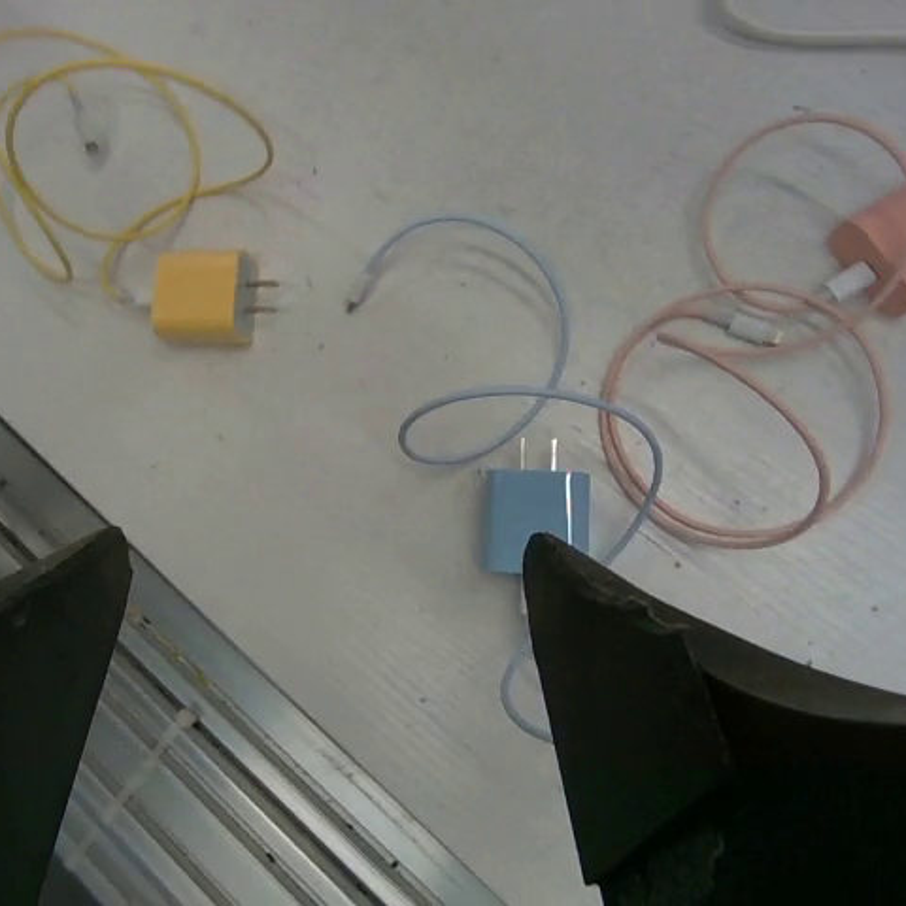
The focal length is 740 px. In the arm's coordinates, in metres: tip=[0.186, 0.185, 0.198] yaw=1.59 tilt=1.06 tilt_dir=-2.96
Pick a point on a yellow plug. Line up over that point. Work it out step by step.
Yellow plug: at (206, 291)
Spot straight below the gripper: (453, 563)
Error right in the image ≈ -0.109 m
Error up in the image ≈ 0.123 m
Image right, in the arm's axes = (cos(yaw), sin(yaw)) = (cos(1.59), sin(1.59)) = (-0.019, 1.000)
Image up, in the arm's axes = (-sin(yaw), cos(yaw)) = (-1.000, -0.019)
Move = error right · image right + error up · image up = -0.109 · (-0.019, 1.000) + 0.123 · (-1.000, -0.019) = (-0.121, -0.111) m
Goal = tip + move = (0.186, 0.185) + (-0.121, -0.111) = (0.065, 0.074) m
Distance to move = √((-0.121)² + (-0.111)²) = 0.164 m
Lined up already (within 0.02 m)? 0.164 ≥ 0.02, so no
